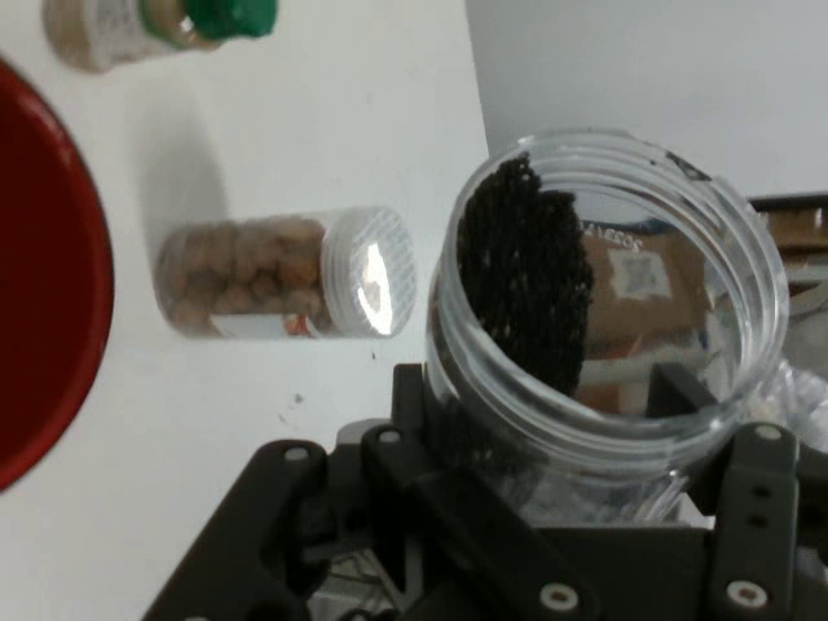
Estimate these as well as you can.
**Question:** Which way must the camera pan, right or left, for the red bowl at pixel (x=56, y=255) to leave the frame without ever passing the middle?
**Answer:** right

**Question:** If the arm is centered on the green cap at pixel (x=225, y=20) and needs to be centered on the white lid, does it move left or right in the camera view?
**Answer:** right

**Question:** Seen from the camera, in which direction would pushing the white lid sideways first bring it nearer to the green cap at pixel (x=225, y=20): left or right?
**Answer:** left

